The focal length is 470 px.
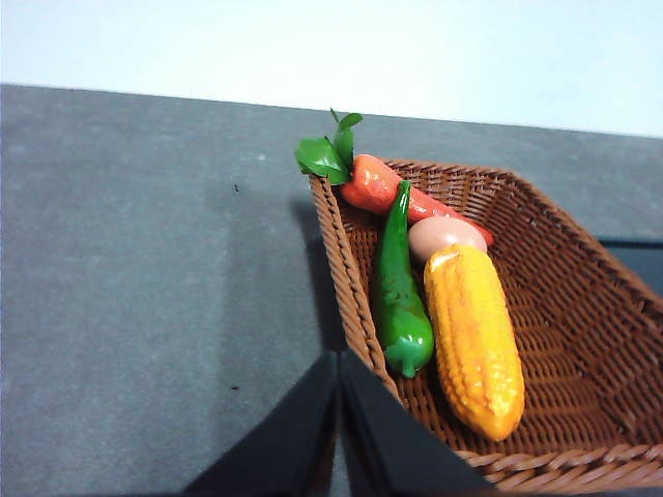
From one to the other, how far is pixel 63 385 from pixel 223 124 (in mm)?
446

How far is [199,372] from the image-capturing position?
10.75 inches

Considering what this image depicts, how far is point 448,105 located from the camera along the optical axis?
775 millimetres

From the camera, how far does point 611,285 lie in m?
0.308

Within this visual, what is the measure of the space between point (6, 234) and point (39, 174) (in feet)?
0.353

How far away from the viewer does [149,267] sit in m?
0.349

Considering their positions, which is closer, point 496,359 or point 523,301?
point 496,359

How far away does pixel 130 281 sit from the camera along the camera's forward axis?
1.093 feet

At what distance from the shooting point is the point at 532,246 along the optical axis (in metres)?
0.381

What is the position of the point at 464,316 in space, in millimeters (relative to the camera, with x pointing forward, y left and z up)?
(262, -70, -38)

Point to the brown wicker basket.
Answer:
[581, 311]

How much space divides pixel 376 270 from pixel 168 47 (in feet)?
1.682

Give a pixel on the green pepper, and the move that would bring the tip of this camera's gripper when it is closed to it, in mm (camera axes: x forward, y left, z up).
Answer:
(400,291), offset (170, -37, 3)

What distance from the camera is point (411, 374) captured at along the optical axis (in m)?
0.253

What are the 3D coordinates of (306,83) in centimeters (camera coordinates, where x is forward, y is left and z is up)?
(71.5, 5.0, 25.2)

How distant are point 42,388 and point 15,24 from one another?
0.571 meters

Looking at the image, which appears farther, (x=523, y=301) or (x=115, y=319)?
(x=523, y=301)

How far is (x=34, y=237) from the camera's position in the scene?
0.361 metres

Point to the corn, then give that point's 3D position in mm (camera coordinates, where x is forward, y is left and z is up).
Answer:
[473, 341], at (246, -70, -48)
